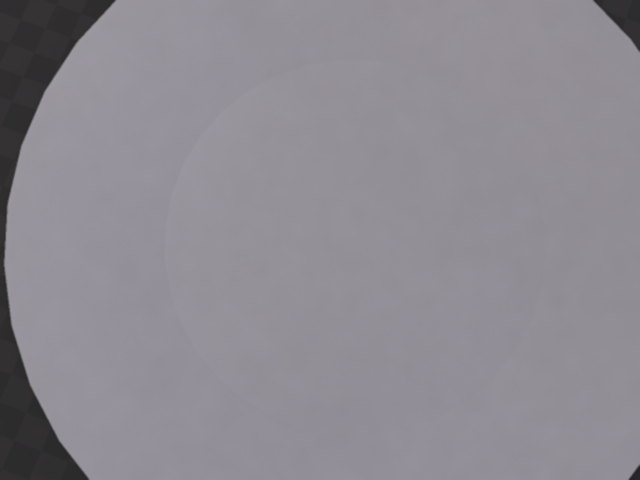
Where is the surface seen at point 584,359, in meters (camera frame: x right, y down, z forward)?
(0.081, 0.037, 0.266)

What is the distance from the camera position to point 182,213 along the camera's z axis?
11.04 inches

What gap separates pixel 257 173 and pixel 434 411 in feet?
0.311

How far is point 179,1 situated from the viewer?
280 millimetres

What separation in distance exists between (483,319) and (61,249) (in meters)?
0.134

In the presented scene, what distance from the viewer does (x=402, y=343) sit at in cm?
27.3

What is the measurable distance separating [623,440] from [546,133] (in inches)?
3.89

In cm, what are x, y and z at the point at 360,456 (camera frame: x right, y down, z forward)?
(1.2, 6.6, 26.5)

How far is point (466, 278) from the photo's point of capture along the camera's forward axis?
0.909ft

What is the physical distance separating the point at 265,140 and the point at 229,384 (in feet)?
0.262

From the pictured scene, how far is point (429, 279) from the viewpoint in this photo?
0.277 meters

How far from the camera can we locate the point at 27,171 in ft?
0.877

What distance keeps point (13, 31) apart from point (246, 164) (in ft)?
0.308

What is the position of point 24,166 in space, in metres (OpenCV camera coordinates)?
(-0.091, -0.023, 0.267)

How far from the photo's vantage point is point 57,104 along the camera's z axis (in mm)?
272

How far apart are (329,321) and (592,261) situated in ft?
0.280

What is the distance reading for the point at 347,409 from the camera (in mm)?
270

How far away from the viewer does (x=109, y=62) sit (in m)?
0.276
